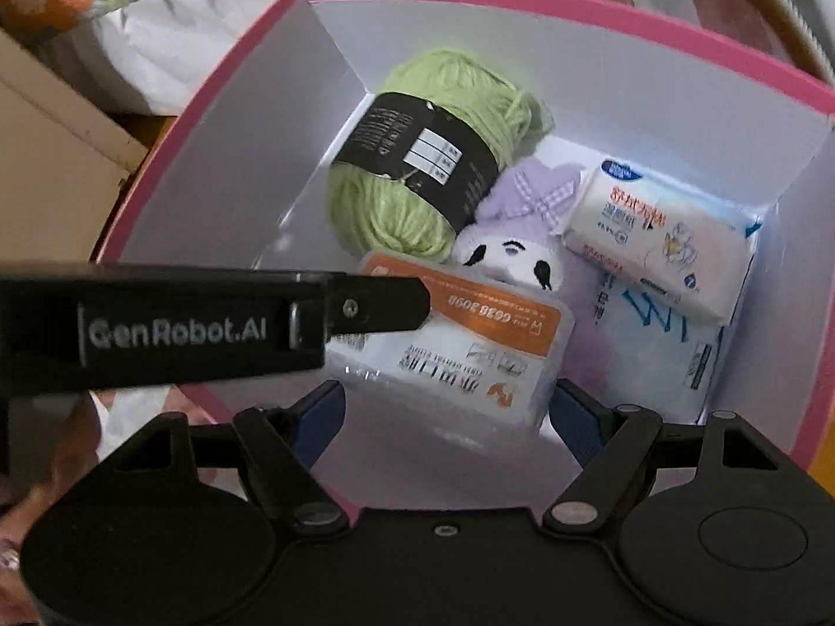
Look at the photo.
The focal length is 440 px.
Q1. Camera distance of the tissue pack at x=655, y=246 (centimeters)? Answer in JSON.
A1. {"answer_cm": 16.5}

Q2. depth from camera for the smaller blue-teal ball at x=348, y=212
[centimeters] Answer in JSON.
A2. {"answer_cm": null}

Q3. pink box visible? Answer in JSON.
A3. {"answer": true}

